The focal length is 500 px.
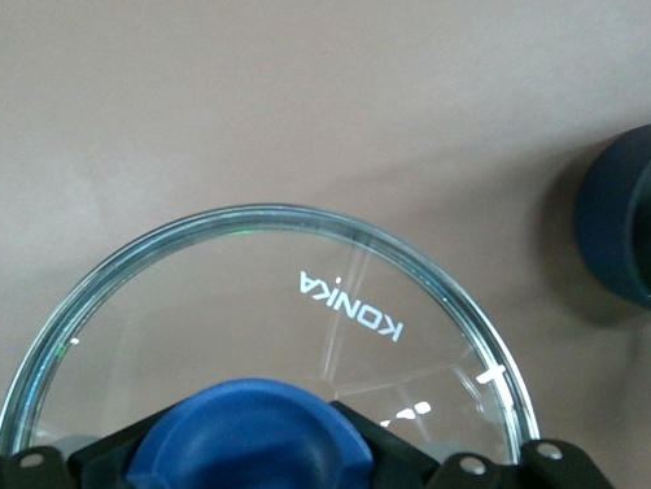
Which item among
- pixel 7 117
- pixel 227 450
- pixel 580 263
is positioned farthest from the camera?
pixel 580 263

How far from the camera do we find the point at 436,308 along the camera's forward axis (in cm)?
22.2

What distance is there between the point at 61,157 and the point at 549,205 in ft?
1.392

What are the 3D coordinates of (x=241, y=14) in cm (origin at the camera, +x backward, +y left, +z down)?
(-40.8, 7.0, -19.1)

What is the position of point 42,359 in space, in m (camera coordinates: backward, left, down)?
(-0.176, 0.102, 0.042)

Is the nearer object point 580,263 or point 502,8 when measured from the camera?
point 502,8

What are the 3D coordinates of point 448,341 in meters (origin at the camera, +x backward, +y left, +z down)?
(-0.206, -0.049, 0.039)

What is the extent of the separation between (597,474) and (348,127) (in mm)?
357

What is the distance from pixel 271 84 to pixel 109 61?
0.452 feet

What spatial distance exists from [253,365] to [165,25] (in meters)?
0.295

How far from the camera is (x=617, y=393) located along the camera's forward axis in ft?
1.565

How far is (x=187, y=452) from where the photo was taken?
0.121 meters

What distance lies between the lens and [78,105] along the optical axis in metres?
0.411

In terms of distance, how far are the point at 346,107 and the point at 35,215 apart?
28.6 centimetres

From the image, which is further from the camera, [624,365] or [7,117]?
[624,365]

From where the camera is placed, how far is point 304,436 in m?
0.126

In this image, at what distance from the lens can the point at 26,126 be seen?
41.1 cm

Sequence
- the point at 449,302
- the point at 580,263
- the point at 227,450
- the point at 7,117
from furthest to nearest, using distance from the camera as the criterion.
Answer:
the point at 580,263 > the point at 7,117 > the point at 449,302 > the point at 227,450

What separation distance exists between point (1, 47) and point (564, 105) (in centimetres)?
47.9

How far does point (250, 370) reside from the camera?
1.404ft

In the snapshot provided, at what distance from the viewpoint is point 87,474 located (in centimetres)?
10.8

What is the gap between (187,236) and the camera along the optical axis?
18.7 centimetres

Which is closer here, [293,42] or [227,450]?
[227,450]
